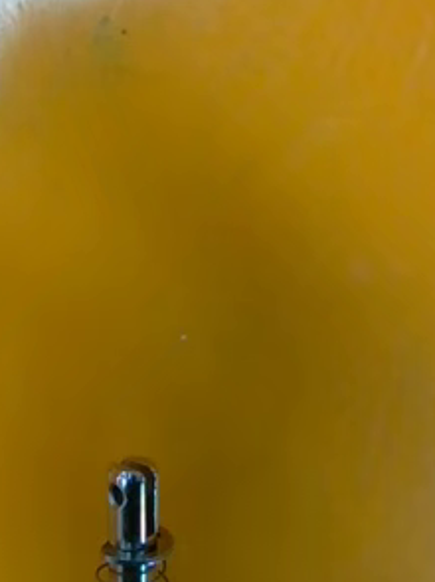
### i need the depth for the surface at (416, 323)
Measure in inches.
3.9 inches or so.

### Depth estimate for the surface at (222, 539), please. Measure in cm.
About 10.0 centimeters from the camera.

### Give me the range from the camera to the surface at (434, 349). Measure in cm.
The camera is 9.9 centimeters from the surface at (434, 349).

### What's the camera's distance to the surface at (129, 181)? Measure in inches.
Maybe 3.5 inches.

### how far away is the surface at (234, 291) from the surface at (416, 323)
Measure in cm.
Just about 2.3 centimeters.

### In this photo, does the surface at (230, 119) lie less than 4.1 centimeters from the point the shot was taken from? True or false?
false

